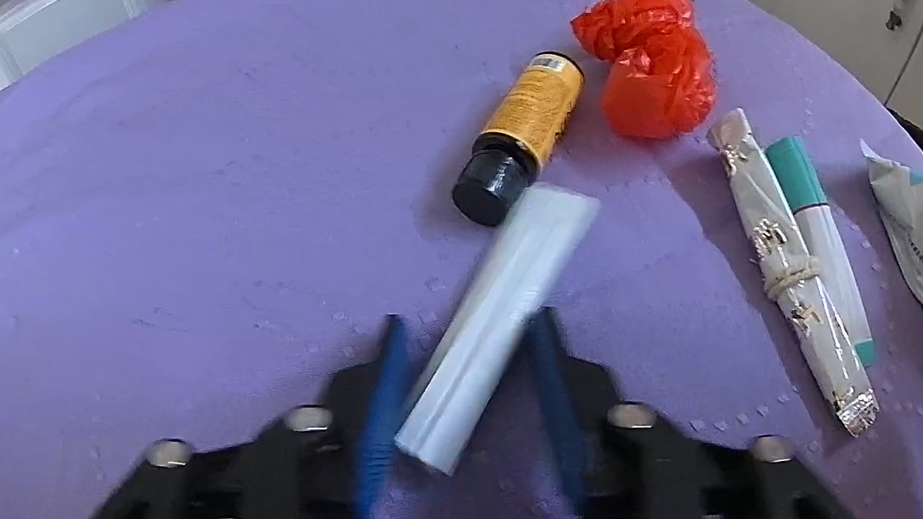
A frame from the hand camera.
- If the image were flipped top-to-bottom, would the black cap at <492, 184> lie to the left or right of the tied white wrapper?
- Left.
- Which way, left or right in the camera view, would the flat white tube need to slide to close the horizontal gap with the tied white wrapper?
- Right.
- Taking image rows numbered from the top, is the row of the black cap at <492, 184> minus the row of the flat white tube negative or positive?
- Negative.
